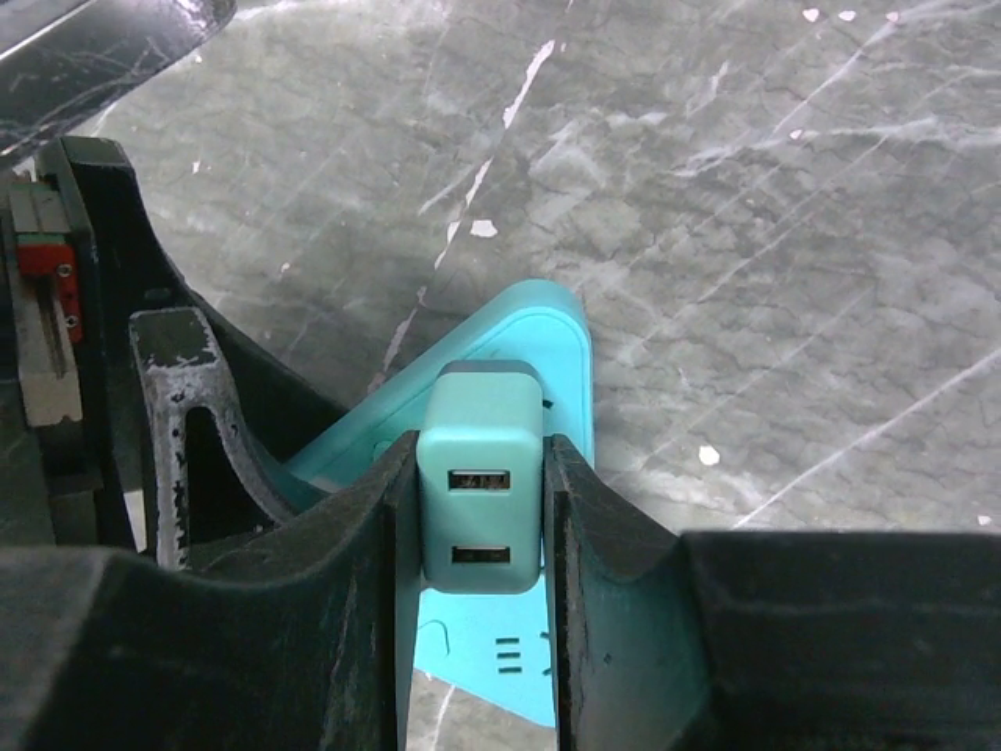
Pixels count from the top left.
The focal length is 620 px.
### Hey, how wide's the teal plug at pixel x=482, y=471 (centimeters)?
2.4 centimeters

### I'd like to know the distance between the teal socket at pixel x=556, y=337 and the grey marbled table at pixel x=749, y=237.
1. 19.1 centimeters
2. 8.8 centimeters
2.

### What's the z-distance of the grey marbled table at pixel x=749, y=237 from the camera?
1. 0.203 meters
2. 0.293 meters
1.

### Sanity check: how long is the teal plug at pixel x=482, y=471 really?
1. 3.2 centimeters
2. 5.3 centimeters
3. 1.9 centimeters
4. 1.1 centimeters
2.

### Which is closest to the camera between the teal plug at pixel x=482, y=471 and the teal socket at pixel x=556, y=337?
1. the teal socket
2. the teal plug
2.

